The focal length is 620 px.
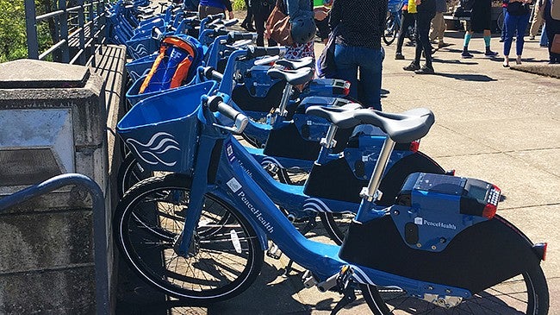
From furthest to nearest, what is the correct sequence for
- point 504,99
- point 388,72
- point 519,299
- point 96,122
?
point 388,72 → point 504,99 → point 519,299 → point 96,122

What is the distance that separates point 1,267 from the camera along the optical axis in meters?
2.95

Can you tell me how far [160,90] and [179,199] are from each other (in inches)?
50.6

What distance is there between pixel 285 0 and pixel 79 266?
14.0 ft

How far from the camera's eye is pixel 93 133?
116 inches

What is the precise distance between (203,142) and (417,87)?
751cm

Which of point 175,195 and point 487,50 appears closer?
point 175,195

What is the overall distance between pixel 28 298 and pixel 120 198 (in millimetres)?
1666

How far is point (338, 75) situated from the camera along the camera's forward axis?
5914 mm

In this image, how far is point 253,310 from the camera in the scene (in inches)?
148

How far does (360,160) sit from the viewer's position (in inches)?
165

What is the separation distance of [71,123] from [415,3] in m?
8.89

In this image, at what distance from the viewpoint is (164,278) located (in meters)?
3.96

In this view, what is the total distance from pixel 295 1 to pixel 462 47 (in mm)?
10722

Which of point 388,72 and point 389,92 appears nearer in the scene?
point 389,92

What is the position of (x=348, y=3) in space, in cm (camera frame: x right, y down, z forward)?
(62, -139, 559)

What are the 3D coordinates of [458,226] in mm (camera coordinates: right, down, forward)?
(891, 344, 3068)

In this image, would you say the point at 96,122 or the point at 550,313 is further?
the point at 550,313

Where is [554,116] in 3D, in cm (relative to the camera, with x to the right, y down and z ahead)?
(366, -54, 822)

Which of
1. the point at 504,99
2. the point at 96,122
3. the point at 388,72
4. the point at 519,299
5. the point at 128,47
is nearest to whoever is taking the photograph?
the point at 96,122

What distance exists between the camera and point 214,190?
3.52 m

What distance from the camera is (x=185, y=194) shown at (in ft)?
12.1

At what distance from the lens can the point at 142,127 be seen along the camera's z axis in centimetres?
330
